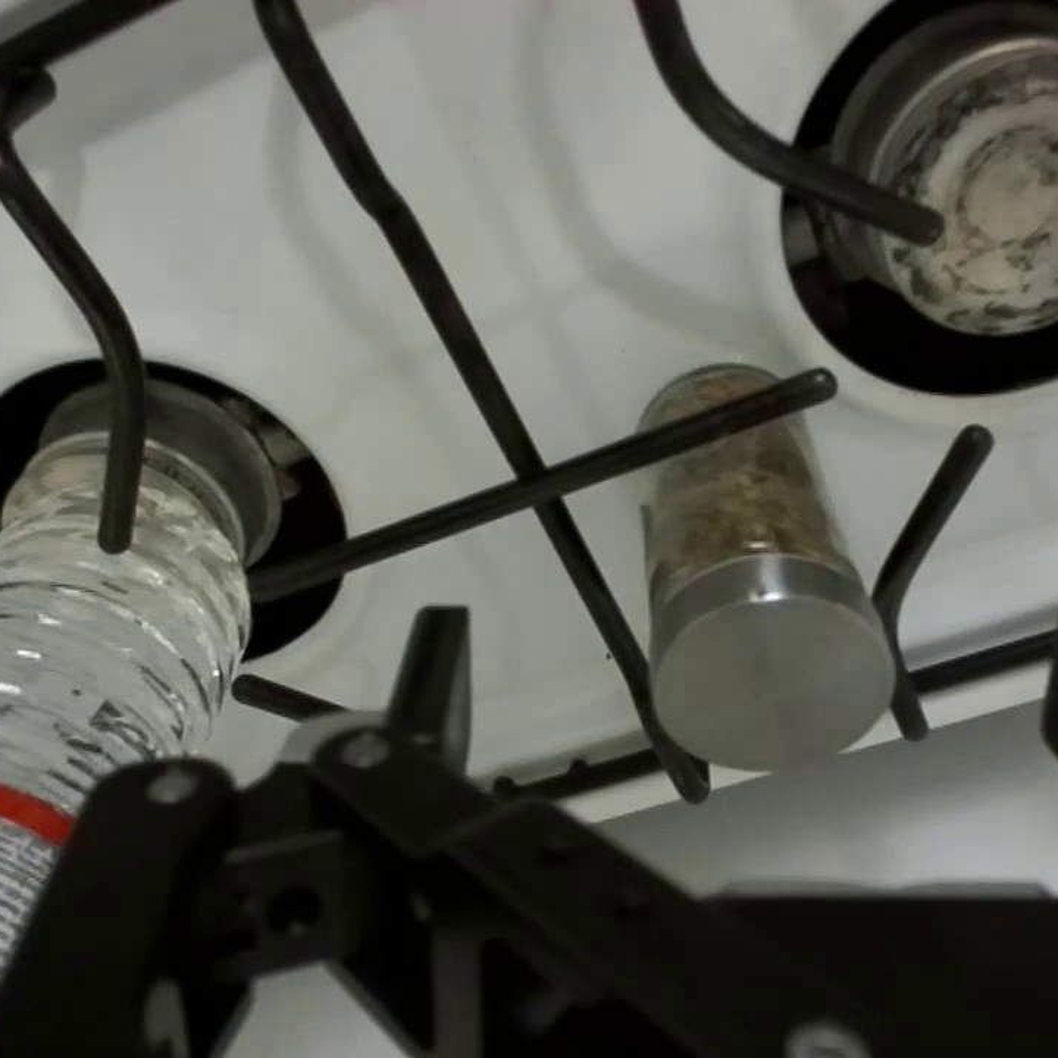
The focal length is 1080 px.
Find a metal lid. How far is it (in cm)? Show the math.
Pixel: (775, 666)
Edge pixels: (653, 691), (884, 633)
Apparent span = √((884 − 653)² + (691 − 633)²) = 238 px
Real span ≈ 4.2 cm
Depth = focal length × real span ÷ apparent span = 1080 × 4.2 ÷ 238 = 19.1 cm
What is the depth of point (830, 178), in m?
0.183
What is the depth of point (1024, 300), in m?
0.231
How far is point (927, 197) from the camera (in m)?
0.219
